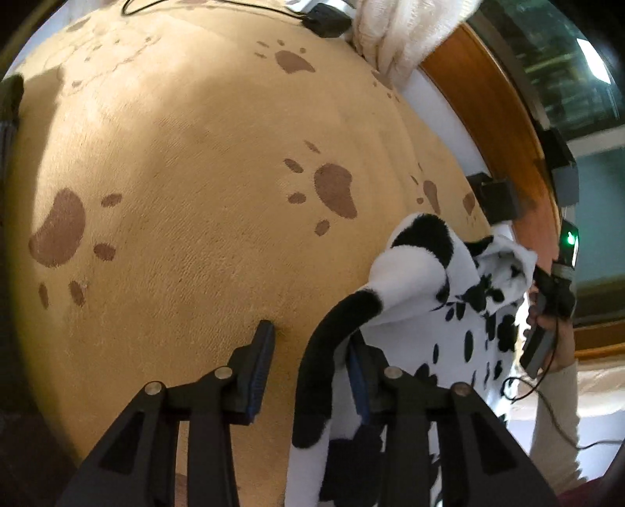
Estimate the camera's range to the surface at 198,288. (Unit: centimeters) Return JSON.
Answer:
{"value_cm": 11.1}
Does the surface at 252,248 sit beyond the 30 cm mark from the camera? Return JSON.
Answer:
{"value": false}
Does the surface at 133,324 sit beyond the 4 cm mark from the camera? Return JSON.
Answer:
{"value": true}
